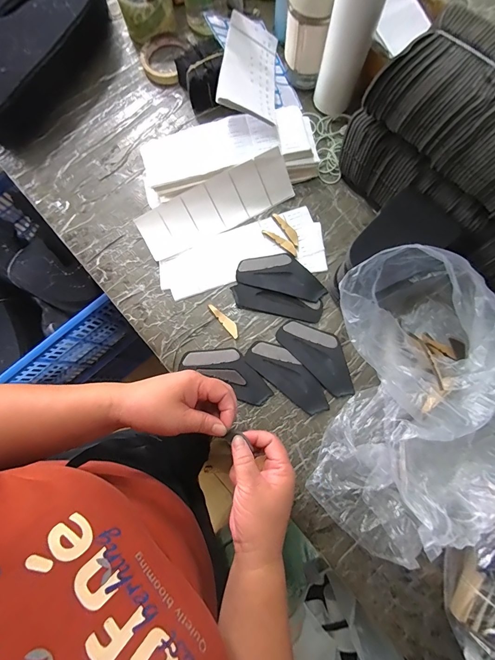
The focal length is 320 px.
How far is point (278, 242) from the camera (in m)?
0.516
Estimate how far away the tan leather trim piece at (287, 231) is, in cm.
52.2
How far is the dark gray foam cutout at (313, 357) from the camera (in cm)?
49.3
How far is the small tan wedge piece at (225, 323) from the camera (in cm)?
50.3
